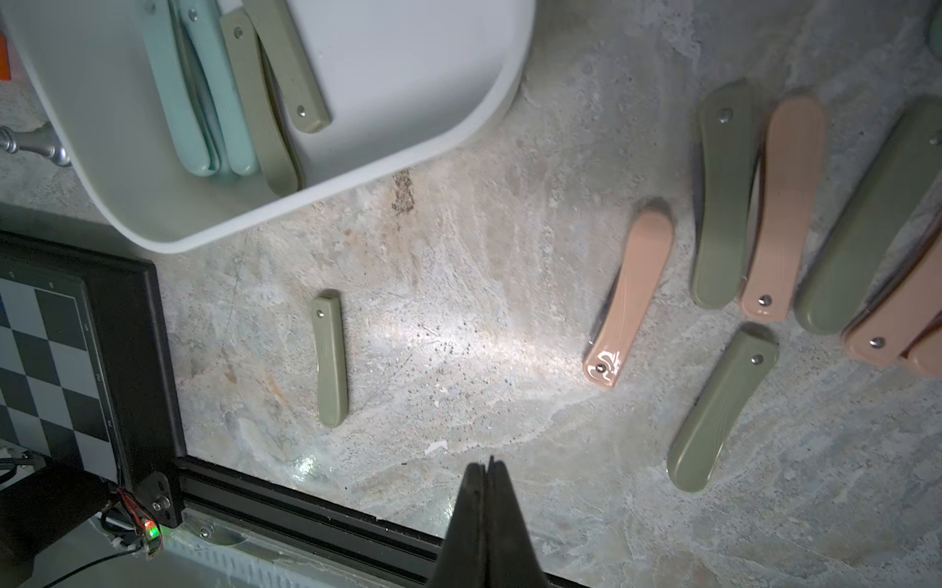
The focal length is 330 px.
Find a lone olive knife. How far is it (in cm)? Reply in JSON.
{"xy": [332, 358], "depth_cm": 24.0}
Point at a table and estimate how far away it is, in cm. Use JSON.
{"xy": [459, 330], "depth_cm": 22.0}
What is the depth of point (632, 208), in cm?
17.9
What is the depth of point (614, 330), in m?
0.20
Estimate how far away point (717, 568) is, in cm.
23.0
